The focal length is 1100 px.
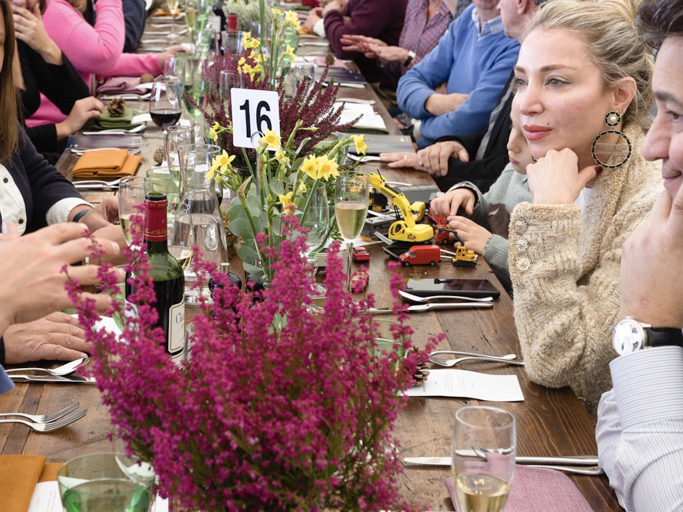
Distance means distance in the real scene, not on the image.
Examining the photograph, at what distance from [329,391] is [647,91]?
5.68 feet

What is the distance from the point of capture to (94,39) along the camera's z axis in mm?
4749

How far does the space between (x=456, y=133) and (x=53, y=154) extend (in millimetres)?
1607

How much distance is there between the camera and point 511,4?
402 cm

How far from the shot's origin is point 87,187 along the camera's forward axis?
3.11 metres

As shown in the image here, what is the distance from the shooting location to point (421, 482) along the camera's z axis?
1.53 m

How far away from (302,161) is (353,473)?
3.87 ft

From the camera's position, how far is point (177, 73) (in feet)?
12.0

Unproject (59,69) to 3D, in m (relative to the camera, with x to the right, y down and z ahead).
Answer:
(-1.10, -0.73, 4.20)

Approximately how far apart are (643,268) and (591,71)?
94 centimetres

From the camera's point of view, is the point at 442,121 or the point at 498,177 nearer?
the point at 498,177

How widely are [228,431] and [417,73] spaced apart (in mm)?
4162

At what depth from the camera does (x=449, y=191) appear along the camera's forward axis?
3.06 metres

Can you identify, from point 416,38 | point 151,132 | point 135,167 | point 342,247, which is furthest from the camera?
point 416,38

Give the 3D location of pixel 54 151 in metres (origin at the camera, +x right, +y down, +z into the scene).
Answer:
(-1.14, -0.41, 4.27)

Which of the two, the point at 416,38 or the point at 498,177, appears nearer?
the point at 498,177

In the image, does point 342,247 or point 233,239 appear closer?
point 342,247

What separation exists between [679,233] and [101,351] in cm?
92

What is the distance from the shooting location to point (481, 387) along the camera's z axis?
1.85 m

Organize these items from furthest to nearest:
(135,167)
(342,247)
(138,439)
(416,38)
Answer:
1. (416,38)
2. (135,167)
3. (342,247)
4. (138,439)

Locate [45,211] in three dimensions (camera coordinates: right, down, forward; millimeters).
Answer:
(-784, -117, 2855)

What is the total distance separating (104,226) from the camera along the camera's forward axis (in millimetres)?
2339

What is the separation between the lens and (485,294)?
2304 mm
